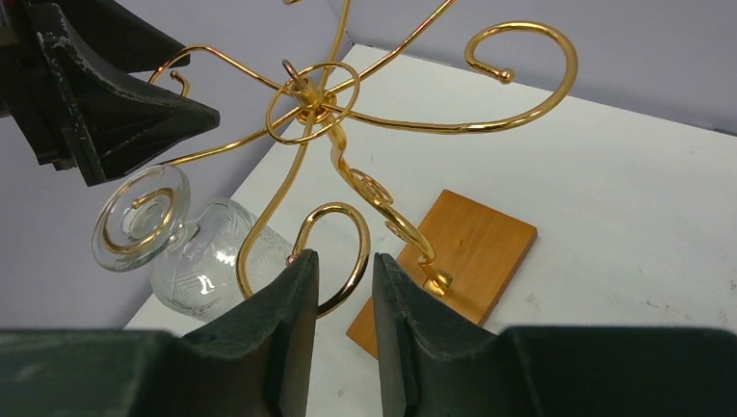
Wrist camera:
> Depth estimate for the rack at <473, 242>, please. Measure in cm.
approximately 47.5 cm
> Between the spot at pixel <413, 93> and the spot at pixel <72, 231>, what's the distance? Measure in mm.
approximately 523 mm
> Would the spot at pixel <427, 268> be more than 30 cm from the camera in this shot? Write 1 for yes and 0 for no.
1
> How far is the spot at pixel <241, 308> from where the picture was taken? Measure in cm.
approximately 9.1 cm
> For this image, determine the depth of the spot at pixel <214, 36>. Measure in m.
approximately 0.587 m
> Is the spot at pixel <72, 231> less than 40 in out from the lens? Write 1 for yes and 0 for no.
1
